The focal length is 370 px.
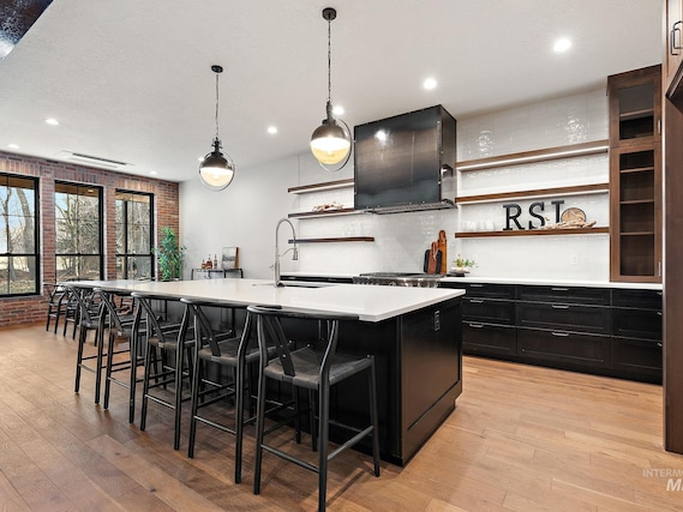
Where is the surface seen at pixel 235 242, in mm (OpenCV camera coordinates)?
(-2149, -268, 7604)

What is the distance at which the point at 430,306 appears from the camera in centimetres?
234

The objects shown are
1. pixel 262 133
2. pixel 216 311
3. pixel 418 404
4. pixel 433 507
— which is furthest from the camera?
pixel 262 133

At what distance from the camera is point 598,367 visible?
3.48 m

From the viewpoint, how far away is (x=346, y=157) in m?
2.94

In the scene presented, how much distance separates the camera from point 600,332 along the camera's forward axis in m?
3.45

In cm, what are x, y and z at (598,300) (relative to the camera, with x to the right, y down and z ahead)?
(242, 42, 348)

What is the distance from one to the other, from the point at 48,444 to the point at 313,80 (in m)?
3.62

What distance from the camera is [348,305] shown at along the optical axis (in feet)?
6.48

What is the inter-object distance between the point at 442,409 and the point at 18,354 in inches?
193

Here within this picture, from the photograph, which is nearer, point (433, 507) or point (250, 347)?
point (433, 507)

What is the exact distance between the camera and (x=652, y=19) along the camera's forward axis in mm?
2793

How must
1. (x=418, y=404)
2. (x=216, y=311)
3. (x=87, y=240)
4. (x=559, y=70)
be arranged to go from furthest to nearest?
(x=87, y=240)
(x=559, y=70)
(x=216, y=311)
(x=418, y=404)

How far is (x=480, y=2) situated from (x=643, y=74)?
2.10 m

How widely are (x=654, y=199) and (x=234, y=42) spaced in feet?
13.3

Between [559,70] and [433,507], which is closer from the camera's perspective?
[433,507]

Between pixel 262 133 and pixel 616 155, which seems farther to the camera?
pixel 262 133

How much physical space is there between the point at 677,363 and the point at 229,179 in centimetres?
374

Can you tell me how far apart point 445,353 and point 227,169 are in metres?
2.64

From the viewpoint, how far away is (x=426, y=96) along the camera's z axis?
13.6 feet

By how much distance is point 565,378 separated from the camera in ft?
11.3

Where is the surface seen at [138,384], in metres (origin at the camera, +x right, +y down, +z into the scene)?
(-1.82, 1.15, 3.36)

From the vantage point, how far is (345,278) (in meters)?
5.15
